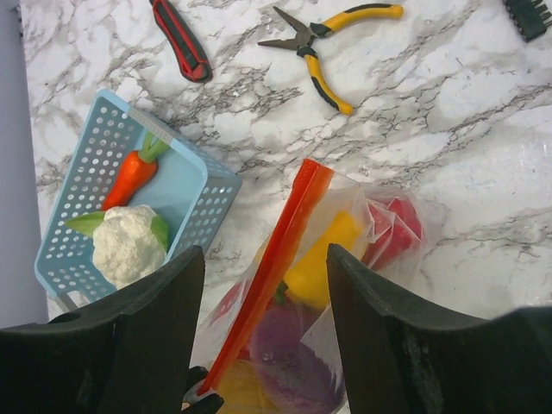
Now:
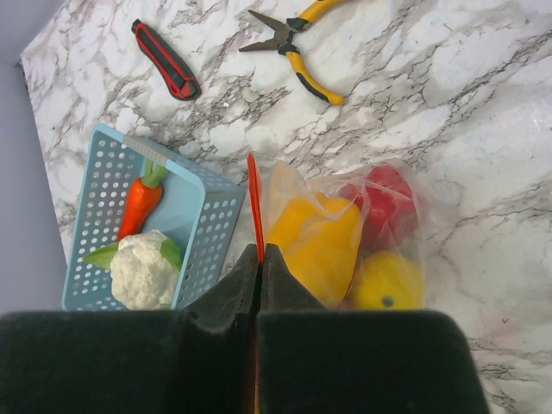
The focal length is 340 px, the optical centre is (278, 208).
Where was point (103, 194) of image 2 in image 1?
[95, 161]
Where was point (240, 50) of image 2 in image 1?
[258, 43]
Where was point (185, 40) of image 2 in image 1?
[204, 23]
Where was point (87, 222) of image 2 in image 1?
[74, 187]
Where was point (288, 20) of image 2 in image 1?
[311, 24]
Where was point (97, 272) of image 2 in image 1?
[76, 238]
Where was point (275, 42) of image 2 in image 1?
[295, 43]
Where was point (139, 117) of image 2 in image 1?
[143, 90]
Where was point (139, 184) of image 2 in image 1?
[135, 156]
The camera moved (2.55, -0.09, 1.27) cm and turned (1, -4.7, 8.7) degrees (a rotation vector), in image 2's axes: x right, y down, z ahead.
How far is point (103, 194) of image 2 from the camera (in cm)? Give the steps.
Same point in image 1: (95, 161)
Lens distortion: small
With the camera's turn undone = (95, 161) rotated by (-1, 4.7, -8.7) degrees = (125, 194)
Shift in x = 125 - 103 = 22 px
Pixels from centre = 125 - 278 = -153 px
Depth = (focal length · move right - pixels from centre · move ahead) / shift = (340 · 2.55 - (-153) · 1.27) / 22 = (867 - (-194.31)) / 22 = 1061.31 / 22 = 48.2 cm
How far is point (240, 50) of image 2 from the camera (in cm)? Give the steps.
Same point in image 1: (258, 43)
Lens distortion: small
With the camera's turn undone = (258, 43) rotated by (-1, 4.7, -8.7) degrees = (262, 54)
Shift in x = 262 - 240 = 22 px
Pixels from centre = 262 - 278 = -16 px
Depth = (focal length · move right - pixels from centre · move ahead) / shift = (340 · 2.55 - (-16) · 1.27) / 22 = (867 - (-20.32)) / 22 = 887.32 / 22 = 40.3 cm
